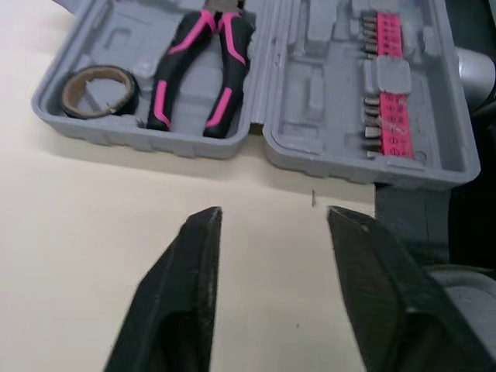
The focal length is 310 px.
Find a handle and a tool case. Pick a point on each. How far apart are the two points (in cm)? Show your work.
Handle: at (236, 31), depth: about 19.6 cm
Tool case: at (311, 77), depth: about 19.5 cm
Offset in the image plane: about 5.7 cm
Depth offset = 19.6 - 19.5 = 0.1 cm
Total distance = sqrt(offset in the image plane^2 + depth offset^2) = sqrt(5.7^2 + 0.1^2) = 5.7 cm
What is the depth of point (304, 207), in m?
0.164
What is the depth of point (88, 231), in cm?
15.3
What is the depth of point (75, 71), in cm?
18.6
